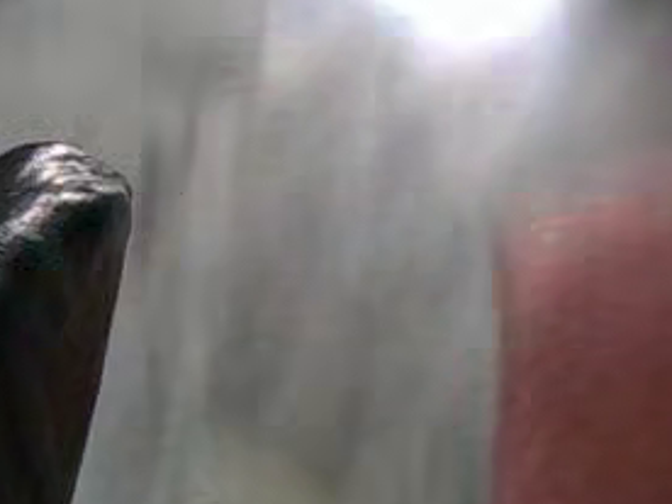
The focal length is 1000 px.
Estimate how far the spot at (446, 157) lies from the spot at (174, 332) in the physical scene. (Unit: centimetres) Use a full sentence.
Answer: Measured point to point, the spot at (174, 332) and the spot at (446, 157) are 33.1 cm apart.
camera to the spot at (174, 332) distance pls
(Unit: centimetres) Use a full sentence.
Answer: The spot at (174, 332) is at a depth of 94.5 cm.
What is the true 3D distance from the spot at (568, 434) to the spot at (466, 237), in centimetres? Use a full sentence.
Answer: The real-world distance between the spot at (568, 434) and the spot at (466, 237) is approximately 56.7 cm.
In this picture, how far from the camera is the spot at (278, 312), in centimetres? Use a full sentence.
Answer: The distance between the camera and the spot at (278, 312) comes out to 94.1 cm.
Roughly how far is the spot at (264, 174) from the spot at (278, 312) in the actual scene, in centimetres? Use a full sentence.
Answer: As the crow flies, the spot at (264, 174) to the spot at (278, 312) is 19.0 cm.
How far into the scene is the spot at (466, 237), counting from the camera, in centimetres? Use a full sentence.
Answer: The depth of the spot at (466, 237) is 96.2 cm.
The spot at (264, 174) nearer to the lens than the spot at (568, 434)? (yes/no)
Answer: No.
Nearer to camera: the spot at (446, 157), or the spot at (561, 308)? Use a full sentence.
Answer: For the spot at (446, 157) versus the spot at (561, 308), closer to the camera is the spot at (561, 308).
